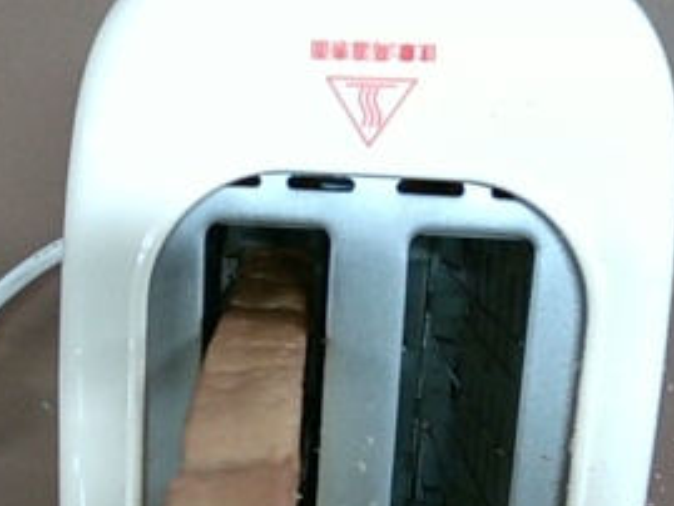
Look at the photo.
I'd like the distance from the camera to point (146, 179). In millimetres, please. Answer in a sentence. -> In this image, the depth of point (146, 179) is roughly 190 mm.
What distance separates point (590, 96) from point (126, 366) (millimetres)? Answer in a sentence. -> The straight-line distance between point (590, 96) and point (126, 366) is 105 mm.
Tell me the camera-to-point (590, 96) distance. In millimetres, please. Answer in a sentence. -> The distance between the lens and point (590, 96) is 192 mm.
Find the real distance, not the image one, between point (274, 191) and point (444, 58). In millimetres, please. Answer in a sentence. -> Point (274, 191) and point (444, 58) are 41 mm apart.
